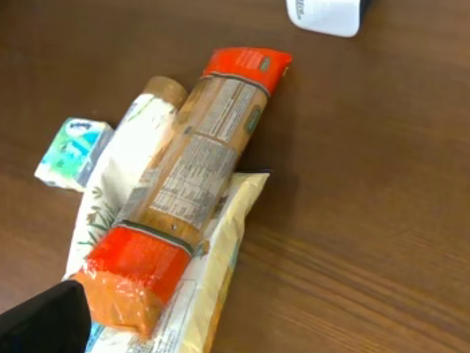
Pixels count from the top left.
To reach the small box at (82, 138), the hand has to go left.
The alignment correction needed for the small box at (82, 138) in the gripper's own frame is 22.6 cm to the left and 10.9 cm down.
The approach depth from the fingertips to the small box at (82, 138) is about 33.9 cm.
